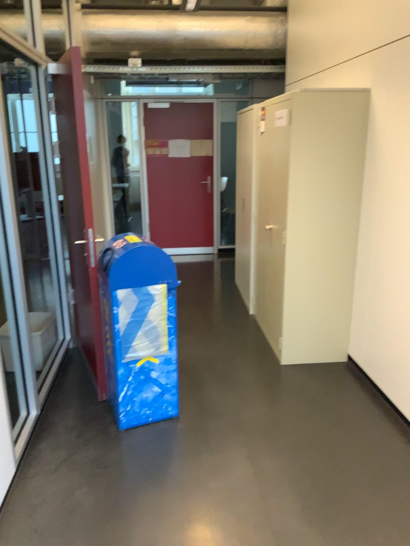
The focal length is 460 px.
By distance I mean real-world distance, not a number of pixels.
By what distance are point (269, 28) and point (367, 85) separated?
230cm

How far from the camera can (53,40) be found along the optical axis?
4199 millimetres

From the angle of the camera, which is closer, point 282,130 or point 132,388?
point 132,388

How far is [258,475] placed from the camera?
2.25m

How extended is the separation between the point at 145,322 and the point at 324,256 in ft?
4.62

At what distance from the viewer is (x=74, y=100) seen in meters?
2.55

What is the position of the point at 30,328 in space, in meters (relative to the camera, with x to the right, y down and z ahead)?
(-1.16, 0.41, 3.05)

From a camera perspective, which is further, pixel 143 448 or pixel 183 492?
pixel 143 448

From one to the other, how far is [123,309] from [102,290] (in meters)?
0.26

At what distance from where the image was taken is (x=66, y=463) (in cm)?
235

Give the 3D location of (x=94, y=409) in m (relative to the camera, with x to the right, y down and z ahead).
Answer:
(-0.68, 0.88, 2.82)

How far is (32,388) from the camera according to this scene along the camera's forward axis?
260 cm

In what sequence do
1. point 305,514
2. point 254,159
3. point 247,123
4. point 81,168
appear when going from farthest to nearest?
point 247,123
point 254,159
point 81,168
point 305,514

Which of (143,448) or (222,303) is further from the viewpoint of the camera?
(222,303)

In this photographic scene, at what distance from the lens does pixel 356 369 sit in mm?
3230

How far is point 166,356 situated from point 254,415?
25.8 inches

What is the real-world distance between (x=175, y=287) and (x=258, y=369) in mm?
877

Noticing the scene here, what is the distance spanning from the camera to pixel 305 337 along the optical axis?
11.0 ft

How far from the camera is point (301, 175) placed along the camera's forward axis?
3035mm

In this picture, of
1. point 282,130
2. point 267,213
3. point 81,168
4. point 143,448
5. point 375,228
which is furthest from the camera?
point 267,213

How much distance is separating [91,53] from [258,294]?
10.3 feet

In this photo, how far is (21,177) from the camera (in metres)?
3.31

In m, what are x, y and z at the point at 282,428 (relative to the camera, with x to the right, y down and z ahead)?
(0.45, 0.93, 2.62)
